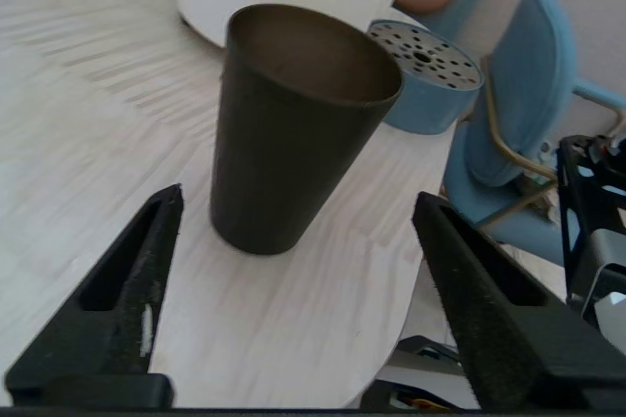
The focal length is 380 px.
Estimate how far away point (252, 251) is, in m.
0.230
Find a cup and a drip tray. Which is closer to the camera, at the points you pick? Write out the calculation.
Cup: at (293, 133), depth ≈ 15.5 cm
Drip tray: at (426, 86), depth ≈ 32.6 cm
Compare the depths: 15.5 < 32.6
Closer: cup
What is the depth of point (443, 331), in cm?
114.7
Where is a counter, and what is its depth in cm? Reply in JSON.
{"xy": [9, 145], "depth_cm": 24.6}
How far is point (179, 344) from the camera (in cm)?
18.7
